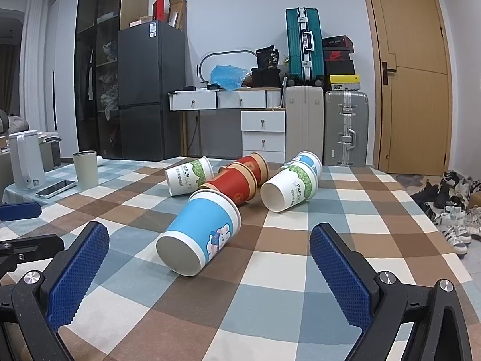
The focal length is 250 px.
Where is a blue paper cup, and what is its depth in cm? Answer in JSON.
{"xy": [210, 219], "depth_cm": 25.0}
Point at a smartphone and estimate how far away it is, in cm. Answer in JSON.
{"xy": [48, 192], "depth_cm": 72.3}
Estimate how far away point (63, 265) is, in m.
0.072
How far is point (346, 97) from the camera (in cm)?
155.3
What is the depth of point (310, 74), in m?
1.688
